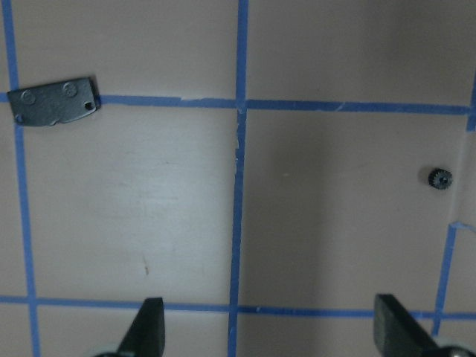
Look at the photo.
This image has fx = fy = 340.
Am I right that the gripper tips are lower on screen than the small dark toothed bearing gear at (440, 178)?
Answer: yes
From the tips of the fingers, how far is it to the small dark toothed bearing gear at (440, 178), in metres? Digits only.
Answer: 0.30
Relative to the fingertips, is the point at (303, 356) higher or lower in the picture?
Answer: lower
